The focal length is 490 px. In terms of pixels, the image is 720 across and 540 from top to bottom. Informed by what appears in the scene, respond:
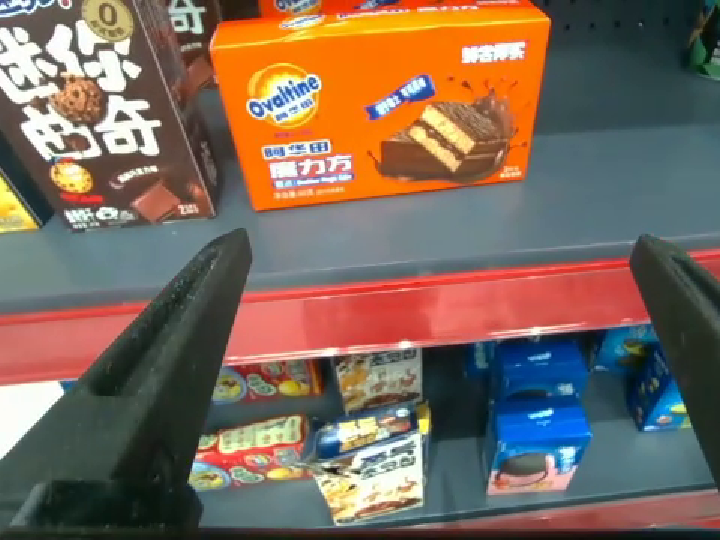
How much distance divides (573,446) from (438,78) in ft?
1.315

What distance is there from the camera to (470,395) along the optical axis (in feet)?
2.116

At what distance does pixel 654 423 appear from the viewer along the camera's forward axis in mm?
592

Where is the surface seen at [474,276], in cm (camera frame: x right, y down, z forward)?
(6.3, 0.4, 26.6)

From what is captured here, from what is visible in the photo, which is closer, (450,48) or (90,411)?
(90,411)

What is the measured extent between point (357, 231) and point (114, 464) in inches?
9.03

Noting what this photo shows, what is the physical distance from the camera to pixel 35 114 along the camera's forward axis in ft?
0.857

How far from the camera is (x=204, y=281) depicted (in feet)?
0.341

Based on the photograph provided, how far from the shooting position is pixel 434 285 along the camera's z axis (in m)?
0.266

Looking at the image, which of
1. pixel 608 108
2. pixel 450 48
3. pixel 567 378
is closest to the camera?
pixel 450 48

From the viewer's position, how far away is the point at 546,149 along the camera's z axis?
1.118 feet

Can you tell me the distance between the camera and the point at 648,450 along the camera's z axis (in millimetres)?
593

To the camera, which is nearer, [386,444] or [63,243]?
[63,243]

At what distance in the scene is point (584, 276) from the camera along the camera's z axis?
0.265 m

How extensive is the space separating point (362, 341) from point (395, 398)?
14.53 inches

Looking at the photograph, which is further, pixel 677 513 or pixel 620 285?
pixel 677 513

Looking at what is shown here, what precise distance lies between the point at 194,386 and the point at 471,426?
582mm

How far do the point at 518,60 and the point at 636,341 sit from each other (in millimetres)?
492

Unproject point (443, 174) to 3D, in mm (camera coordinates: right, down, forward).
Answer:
(52, -59, 305)

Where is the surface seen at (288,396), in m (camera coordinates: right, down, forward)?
(-0.091, 0.163, 0.649)

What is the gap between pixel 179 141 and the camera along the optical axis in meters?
0.273

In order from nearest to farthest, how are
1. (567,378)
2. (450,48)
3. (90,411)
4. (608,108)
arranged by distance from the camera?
(90,411), (450,48), (608,108), (567,378)

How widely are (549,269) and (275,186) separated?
16.4 cm
